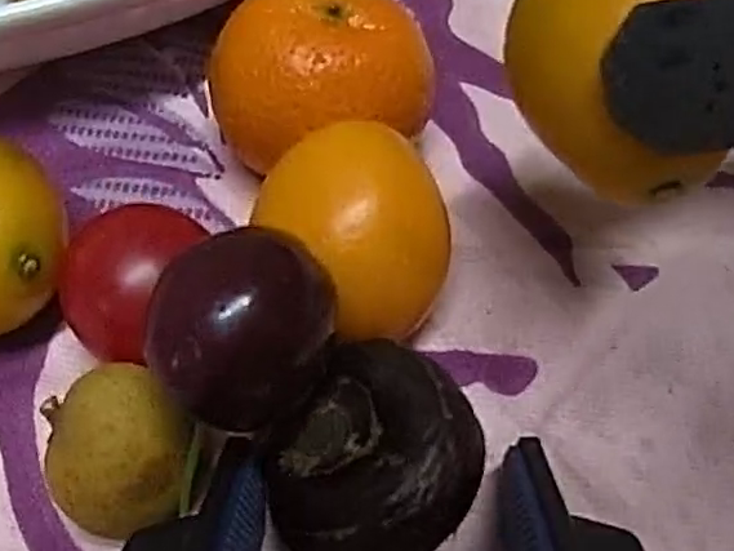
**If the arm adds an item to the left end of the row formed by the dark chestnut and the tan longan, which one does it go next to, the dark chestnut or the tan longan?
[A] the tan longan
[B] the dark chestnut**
A

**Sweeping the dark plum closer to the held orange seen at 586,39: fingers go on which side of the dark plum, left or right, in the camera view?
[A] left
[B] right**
A

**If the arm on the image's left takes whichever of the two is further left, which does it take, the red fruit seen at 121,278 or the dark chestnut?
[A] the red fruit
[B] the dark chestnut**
A

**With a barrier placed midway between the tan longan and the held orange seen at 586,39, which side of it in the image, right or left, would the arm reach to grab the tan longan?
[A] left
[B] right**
A

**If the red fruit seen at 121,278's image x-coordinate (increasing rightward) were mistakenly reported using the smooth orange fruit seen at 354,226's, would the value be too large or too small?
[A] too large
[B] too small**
A

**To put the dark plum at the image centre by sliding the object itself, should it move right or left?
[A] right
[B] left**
A

